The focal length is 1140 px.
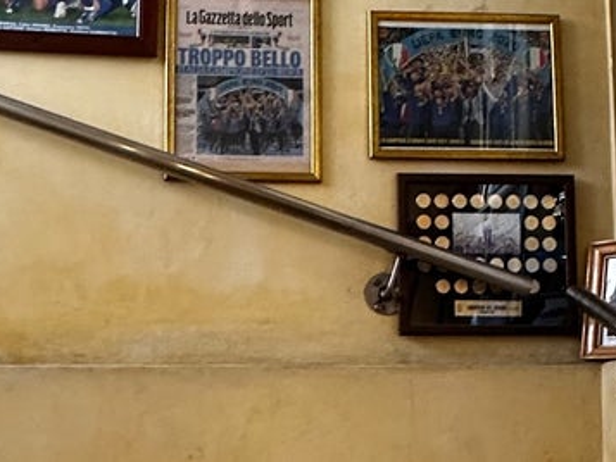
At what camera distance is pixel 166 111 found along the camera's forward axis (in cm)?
211

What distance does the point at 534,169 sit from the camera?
2.13 metres

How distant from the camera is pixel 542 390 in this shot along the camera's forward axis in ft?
6.71

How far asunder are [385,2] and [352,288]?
55 cm

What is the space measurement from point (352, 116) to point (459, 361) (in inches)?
19.6

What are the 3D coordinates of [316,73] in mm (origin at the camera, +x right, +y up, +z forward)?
(16, 295, 2129)

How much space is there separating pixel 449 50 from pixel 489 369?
0.61 metres

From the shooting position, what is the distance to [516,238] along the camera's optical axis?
2091 mm

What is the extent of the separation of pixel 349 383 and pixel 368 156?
1.39ft

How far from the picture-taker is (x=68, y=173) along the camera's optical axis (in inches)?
82.2

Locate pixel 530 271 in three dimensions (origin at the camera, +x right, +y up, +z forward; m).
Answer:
(0.41, -0.08, 2.08)

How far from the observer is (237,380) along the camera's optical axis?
6.61ft

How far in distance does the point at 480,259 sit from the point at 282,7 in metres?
0.60

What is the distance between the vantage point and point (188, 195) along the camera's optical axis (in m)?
2.10

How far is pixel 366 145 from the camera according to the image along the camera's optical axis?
212 centimetres

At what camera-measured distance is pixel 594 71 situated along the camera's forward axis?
2178mm

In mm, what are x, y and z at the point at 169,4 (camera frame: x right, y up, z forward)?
(-255, 421, 2139)

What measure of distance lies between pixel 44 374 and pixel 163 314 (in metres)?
0.23
